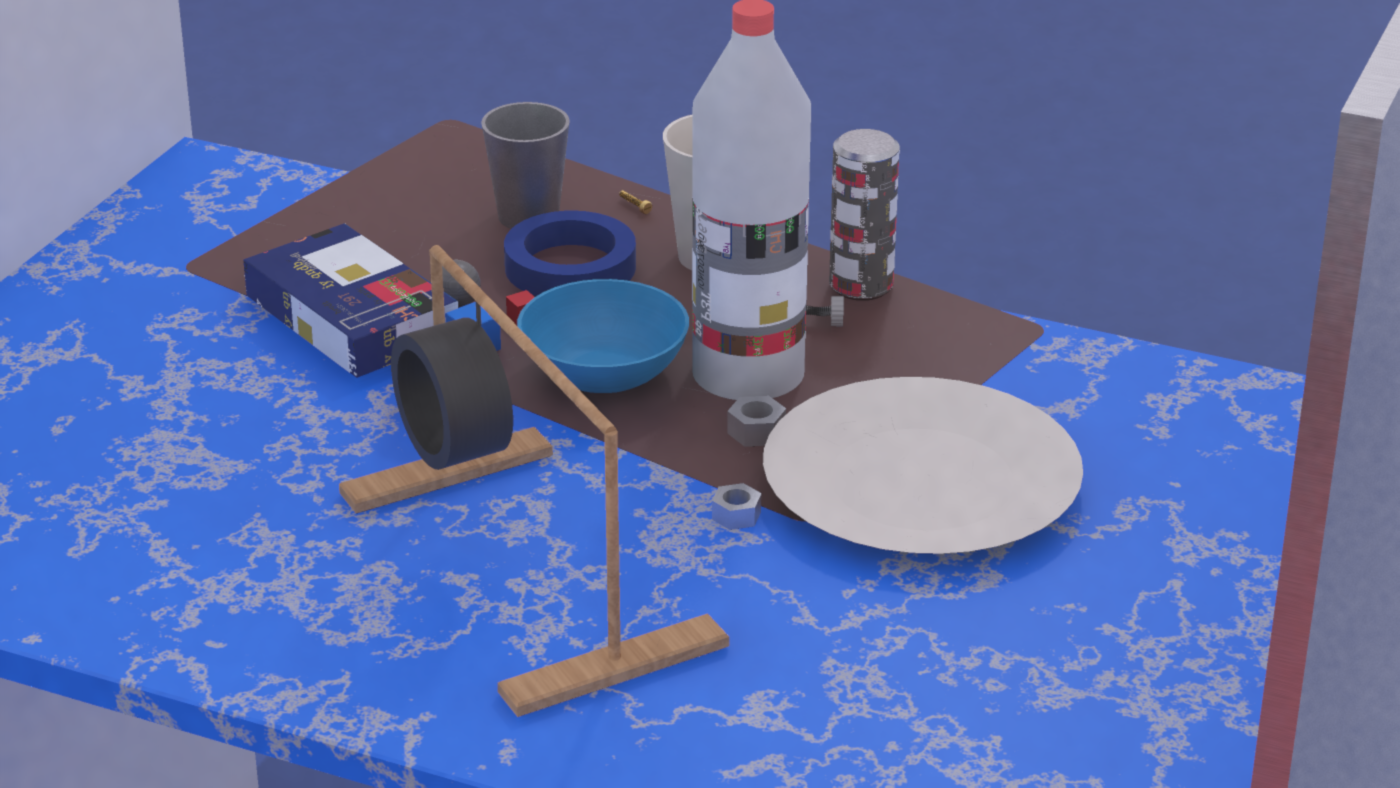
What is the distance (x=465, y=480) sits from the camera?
7.026ft

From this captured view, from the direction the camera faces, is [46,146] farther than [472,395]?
Yes

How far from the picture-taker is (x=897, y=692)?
1933 millimetres

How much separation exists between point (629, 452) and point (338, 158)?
7.042 ft

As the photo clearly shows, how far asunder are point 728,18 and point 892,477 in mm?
2594

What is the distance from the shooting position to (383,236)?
2.459 metres

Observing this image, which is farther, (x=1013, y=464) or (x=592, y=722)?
(x=1013, y=464)

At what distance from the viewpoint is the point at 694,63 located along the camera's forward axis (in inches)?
177.46

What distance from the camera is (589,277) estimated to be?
7.744 feet

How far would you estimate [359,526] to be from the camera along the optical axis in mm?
2095

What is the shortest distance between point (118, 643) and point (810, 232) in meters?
2.182

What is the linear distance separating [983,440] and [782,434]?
153 mm

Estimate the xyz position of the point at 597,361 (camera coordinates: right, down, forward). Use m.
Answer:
(-0.081, -0.026, 2.280)

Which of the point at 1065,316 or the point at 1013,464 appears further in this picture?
the point at 1065,316

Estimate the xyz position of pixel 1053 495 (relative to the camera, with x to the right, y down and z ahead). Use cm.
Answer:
(25.7, 7.4, 210.3)

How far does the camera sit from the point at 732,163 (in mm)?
2132

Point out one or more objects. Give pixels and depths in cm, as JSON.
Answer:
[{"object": "plate", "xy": [923, 465], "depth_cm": 215.6}, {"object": "can", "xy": [863, 214], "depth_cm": 232.2}]

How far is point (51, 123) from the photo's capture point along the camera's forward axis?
2413 mm
